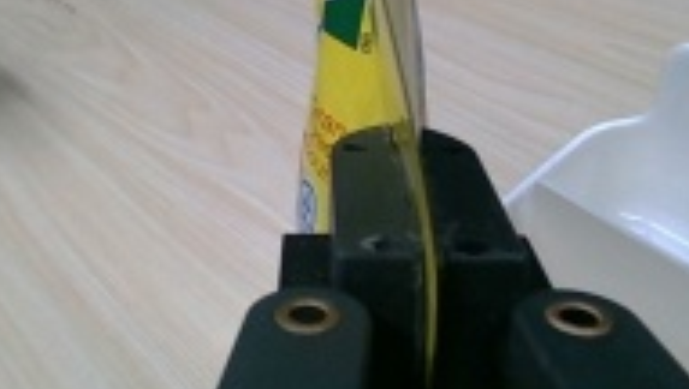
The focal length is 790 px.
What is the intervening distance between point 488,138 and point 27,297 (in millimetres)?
238

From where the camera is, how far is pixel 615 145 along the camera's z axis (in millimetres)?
311

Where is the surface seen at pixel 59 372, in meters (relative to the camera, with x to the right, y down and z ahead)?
(-0.124, 0.077, 0.343)

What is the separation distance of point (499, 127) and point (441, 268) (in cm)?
32.6

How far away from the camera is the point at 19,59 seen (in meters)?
0.526

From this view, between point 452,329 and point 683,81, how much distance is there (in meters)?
0.237

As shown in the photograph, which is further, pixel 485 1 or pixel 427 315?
pixel 485 1

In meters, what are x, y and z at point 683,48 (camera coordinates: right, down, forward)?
(0.119, -0.051, 0.276)

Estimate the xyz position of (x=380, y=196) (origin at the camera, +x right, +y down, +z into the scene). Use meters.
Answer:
(0.004, 0.000, 0.092)

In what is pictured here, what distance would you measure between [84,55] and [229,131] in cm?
14.8

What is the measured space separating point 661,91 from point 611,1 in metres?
0.175

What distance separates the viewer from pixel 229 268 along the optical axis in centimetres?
36.5

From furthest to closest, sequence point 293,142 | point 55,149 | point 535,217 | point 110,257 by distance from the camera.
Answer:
point 55,149
point 293,142
point 110,257
point 535,217

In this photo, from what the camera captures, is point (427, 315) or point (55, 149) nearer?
point (427, 315)

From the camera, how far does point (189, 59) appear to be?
0.486 m

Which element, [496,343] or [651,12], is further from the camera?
[651,12]

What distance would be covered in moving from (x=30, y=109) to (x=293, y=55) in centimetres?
17.1

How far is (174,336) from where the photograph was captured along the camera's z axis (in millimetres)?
345

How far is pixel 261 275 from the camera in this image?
358mm

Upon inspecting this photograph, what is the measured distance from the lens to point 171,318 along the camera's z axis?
35.2 cm

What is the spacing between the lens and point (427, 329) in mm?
80

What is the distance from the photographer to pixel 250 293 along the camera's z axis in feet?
1.158

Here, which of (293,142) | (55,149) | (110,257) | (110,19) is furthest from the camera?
(110,19)
